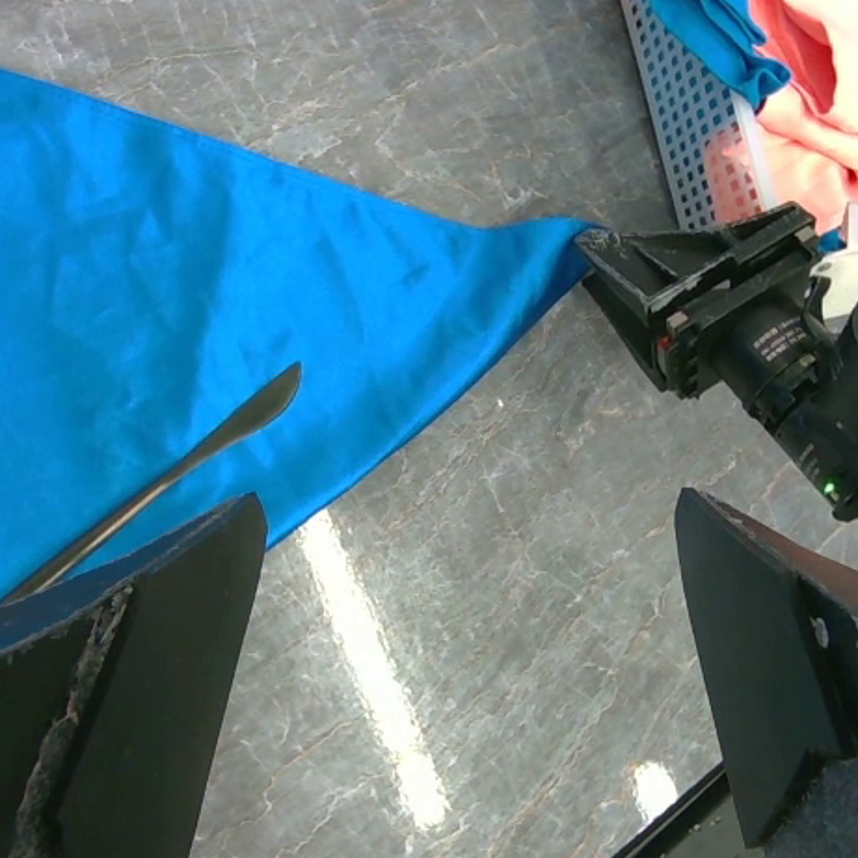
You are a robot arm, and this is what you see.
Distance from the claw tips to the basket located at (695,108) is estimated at 0.41 meters.
